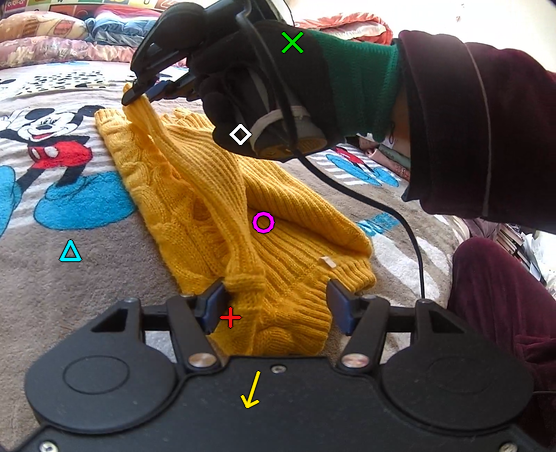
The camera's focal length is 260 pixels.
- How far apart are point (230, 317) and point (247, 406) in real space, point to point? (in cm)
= 9.1
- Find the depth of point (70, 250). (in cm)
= 13.7
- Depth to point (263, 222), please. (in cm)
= 23.7
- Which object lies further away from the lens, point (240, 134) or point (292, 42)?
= point (240, 134)
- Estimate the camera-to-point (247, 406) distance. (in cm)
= 4.6
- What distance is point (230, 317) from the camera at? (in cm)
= 13.4
